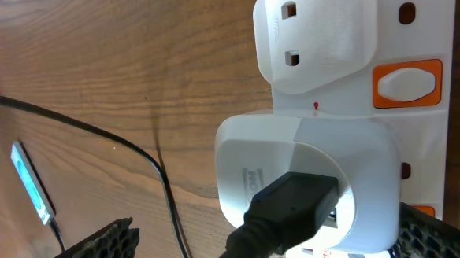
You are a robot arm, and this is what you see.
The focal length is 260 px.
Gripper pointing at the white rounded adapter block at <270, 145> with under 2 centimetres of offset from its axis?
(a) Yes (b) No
b
